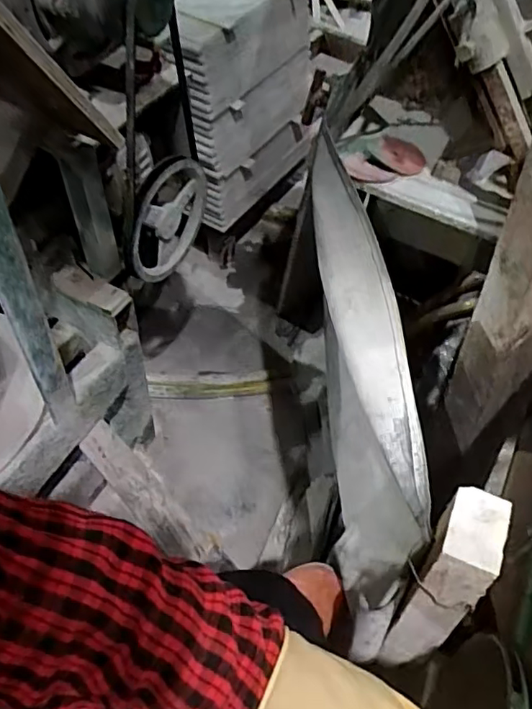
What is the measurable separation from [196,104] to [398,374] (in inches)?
29.04

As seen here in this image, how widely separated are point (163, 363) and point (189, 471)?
0.260 metres

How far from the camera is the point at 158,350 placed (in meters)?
1.370

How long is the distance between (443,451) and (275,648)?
2.712ft

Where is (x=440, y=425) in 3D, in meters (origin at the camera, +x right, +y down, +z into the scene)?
(0.347, 0.142, 1.132)

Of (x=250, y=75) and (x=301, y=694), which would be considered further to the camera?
(x=250, y=75)

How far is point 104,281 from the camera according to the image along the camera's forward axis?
0.894 m

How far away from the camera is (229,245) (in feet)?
5.060

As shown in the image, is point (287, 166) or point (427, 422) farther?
point (287, 166)

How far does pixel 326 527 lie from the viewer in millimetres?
1051

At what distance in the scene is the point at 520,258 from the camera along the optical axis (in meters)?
0.704

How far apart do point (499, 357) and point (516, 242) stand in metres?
0.152

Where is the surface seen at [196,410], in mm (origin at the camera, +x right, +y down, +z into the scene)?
(-161, 131, 1327)

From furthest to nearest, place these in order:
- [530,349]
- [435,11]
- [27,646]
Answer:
[530,349] > [435,11] > [27,646]

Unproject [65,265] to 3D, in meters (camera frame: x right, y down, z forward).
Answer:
(-0.314, -0.139, 0.896)

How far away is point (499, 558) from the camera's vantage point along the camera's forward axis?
0.473m

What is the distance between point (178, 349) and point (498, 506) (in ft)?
3.197

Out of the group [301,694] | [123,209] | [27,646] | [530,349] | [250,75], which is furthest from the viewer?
[250,75]

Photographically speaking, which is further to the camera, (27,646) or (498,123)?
(498,123)

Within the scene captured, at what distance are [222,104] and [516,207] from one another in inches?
26.68

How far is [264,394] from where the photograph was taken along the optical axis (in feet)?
4.457

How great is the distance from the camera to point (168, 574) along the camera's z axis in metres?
0.317

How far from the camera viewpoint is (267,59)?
1.142m
